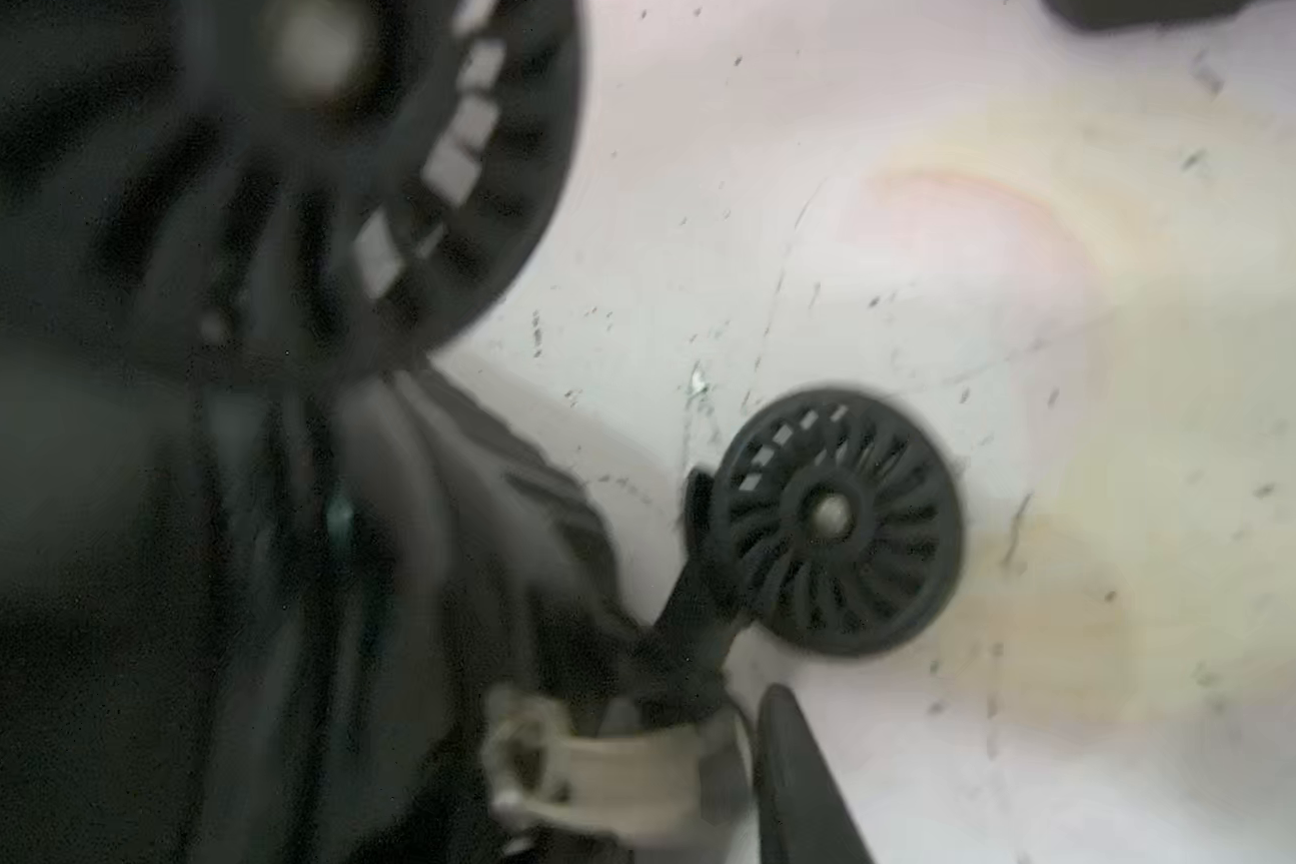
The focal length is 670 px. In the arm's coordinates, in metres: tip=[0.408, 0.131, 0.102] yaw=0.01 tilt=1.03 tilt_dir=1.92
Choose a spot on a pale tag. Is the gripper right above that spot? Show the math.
Pale tag: at (612, 783)
Spot straight below the gripper: (861, 733)
Offset right in the picture: about 0.002 m
Offset up in the picture: about -0.005 m
Picture right, in the arm's axes = (cos(yaw), sin(yaw)) = (cos(0.01), sin(0.01)) = (1.000, 0.010)
Picture up, in the arm's axes = (-sin(yaw), cos(yaw)) = (-0.010, 1.000)
Move = offset right * picture right + offset up * picture up = 0.002 * (1.000, 0.010) + (-0.005) * (-0.010, 1.000) = (0.002, -0.005) m
New position = tip + move = (0.408, 0.131) + (0.002, -0.005) = (0.410, 0.126) m
Distance to move = sqrt(0.002^2 + (-0.005)^2) = 0.005 m
Lined up (within 0.02 m)? 0.005 < 0.02, so yes
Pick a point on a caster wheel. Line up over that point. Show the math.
Caster wheel: at (840, 519)
Spot straight below the gripper: (861, 733)
Offset right in the picture: about 0.006 m (measured in the arm's xy plane; from this camera angle, the point appears left of the landing spot)
Offset up in the picture: about 0.041 m
Picture right, in the arm's axes = (cos(yaw), sin(yaw)) = (cos(0.01), sin(0.01)) = (1.000, 0.010)
Picture up, in the arm's axes = (-sin(yaw), cos(yaw)) = (-0.010, 1.000)
Move = offset right * picture right + offset up * picture up = 0.006 * (1.000, 0.010) + 0.041 * (-0.010, 1.000) = (0.006, 0.041) m
New position = tip + move = (0.408, 0.131) + (0.006, 0.041) = (0.414, 0.172) m
Distance to move = sqrt(0.006^2 + 0.041^2) = 0.041 m
Lined up to begin with (within 0.02 m)? 0.041 >= 0.02, so no
